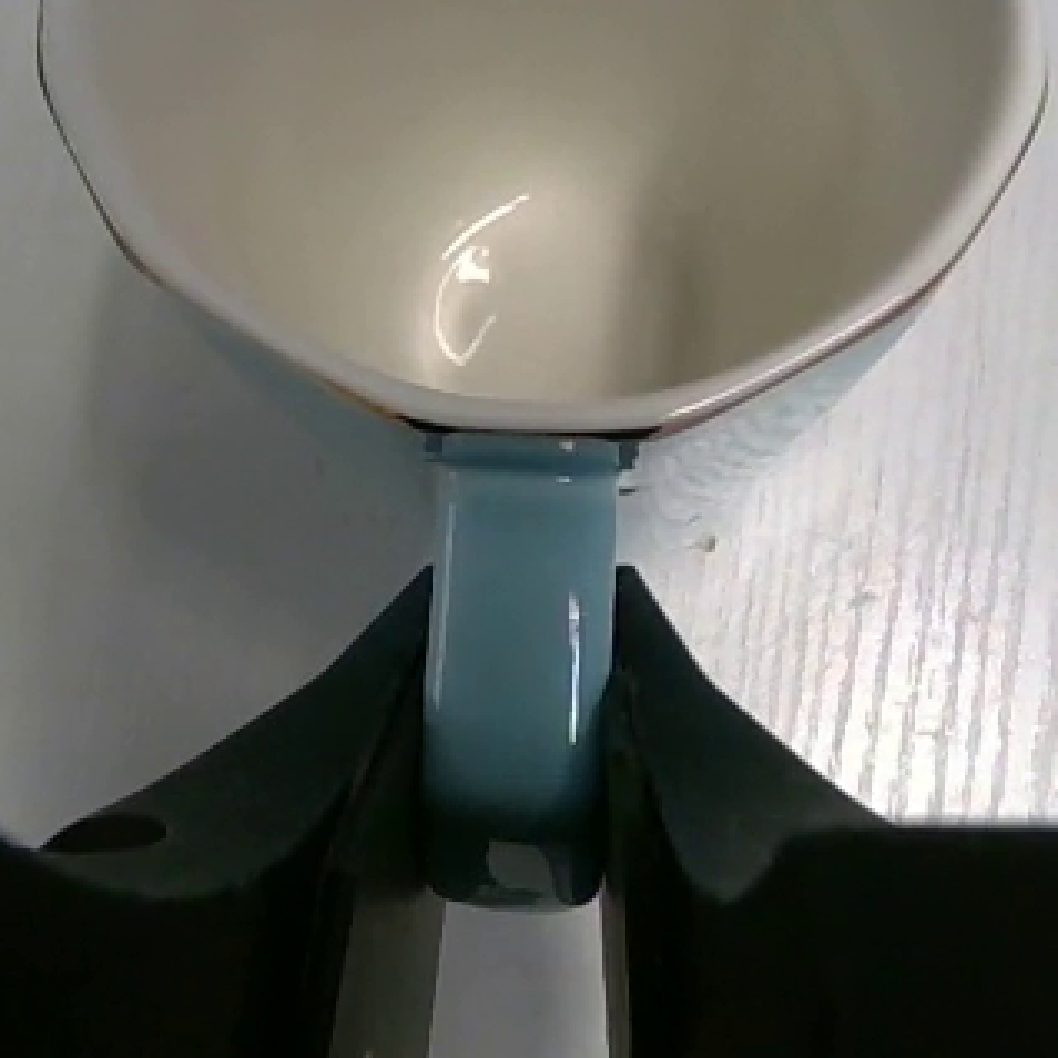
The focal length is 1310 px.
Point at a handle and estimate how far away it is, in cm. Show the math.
Location: (517, 633)
Edge pixels: (505, 905), (532, 437)
Span in pixels = √((532 − 505)² + (905 − 437)²) = 469 px
True span ≈ 3.8 cm
Distance = focal length × true span ÷ span in pixels = 1310 × 3.8 ÷ 469 = 10.6 cm
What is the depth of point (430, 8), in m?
0.15
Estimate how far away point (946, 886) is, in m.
0.03
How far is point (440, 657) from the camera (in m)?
0.10
